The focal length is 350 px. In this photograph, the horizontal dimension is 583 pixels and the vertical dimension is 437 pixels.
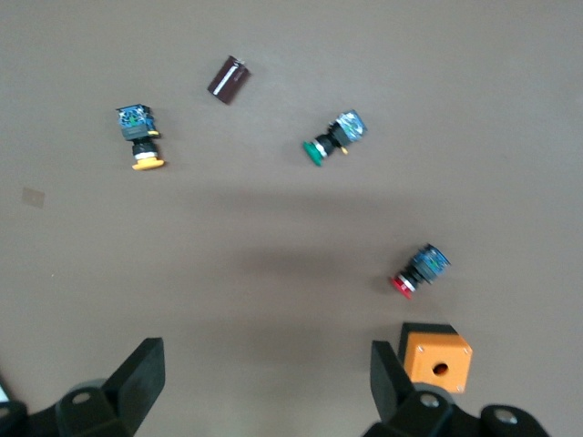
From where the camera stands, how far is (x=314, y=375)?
55.3 centimetres

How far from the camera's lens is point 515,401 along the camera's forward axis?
1.855ft

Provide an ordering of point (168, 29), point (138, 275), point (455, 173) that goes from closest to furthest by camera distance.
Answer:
point (168, 29), point (455, 173), point (138, 275)

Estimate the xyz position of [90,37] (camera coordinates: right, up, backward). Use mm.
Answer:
(-256, 230, -440)

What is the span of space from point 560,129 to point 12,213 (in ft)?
2.504

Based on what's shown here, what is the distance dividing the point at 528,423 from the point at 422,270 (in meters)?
0.408

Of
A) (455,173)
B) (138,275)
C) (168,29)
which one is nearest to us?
(168,29)

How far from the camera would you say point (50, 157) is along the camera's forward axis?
47.4 cm

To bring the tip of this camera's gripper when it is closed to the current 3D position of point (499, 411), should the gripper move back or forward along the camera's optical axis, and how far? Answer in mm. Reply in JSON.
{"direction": "back", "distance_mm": 66}

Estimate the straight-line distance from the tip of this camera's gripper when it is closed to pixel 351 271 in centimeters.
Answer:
36.2

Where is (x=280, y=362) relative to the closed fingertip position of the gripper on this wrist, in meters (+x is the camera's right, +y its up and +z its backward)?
(-0.011, -0.163, -0.384)

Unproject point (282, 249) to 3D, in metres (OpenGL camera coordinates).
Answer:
(-0.016, -0.043, -0.506)

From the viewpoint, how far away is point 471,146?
18.62 inches

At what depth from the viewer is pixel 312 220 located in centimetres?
49.6

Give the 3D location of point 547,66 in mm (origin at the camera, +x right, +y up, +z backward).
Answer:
(327, 199, -450)

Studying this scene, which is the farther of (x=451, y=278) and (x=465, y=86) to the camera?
(x=451, y=278)

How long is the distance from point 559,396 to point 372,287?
14.41 inches

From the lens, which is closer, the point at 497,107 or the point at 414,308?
the point at 497,107

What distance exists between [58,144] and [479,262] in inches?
24.07

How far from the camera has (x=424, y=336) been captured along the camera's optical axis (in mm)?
500

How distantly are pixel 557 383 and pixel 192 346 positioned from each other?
581 mm

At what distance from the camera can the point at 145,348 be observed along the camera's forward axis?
13.8 cm

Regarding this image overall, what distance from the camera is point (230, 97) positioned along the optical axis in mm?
448

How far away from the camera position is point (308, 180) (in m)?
0.483

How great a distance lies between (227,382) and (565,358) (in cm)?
53.2

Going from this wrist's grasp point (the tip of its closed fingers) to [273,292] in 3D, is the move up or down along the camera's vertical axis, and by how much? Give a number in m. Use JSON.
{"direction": "down", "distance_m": 0.048}

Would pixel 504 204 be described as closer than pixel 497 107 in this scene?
No
